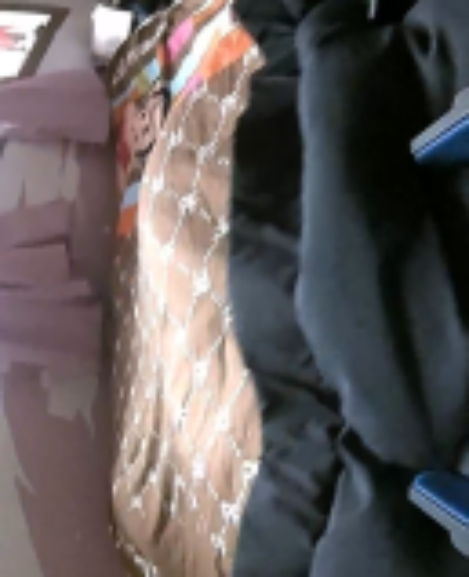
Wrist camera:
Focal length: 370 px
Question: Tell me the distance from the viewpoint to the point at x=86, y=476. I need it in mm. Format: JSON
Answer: {"answer_mm": 849}

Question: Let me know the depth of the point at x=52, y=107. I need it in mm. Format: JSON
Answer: {"answer_mm": 1045}

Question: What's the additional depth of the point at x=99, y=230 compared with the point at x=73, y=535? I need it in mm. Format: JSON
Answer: {"answer_mm": 301}

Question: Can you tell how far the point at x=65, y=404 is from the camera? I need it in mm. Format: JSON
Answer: {"answer_mm": 896}

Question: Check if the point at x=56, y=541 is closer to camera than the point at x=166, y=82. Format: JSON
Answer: {"answer": true}

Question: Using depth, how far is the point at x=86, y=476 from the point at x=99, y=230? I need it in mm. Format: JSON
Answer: {"answer_mm": 701}

